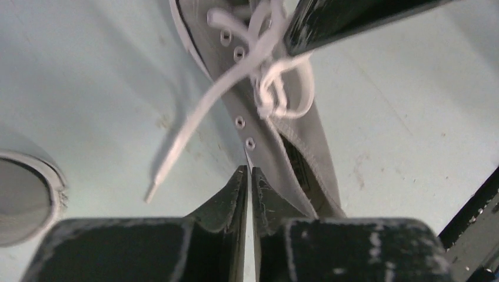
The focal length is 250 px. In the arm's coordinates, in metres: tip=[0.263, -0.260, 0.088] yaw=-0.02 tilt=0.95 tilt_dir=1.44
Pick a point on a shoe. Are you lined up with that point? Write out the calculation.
Shoe: at (33, 198)
Going straight down, the gripper lands at: (235, 166)
Offset right in the picture ≈ -0.136 m
Offset up in the picture ≈ -0.019 m
Picture right, in the arm's axes = (cos(yaw), sin(yaw)) = (cos(-0.02), sin(-0.02)) = (1.000, -0.020)
Picture up, in the arm's axes = (-sin(yaw), cos(yaw)) = (0.020, 1.000)
Move = offset right × picture right + offset up × picture up = -0.136 × (1.000, -0.020) + (-0.019) × (0.020, 1.000) = (-0.136, -0.016) m
Target = tip + move = (0.263, -0.260) + (-0.136, -0.016) = (0.127, -0.276) m
Distance to move = √((-0.136)² + (-0.016)²) = 0.137 m
Lined up (within 0.02 m)? 0.137 ≥ 0.02, so no
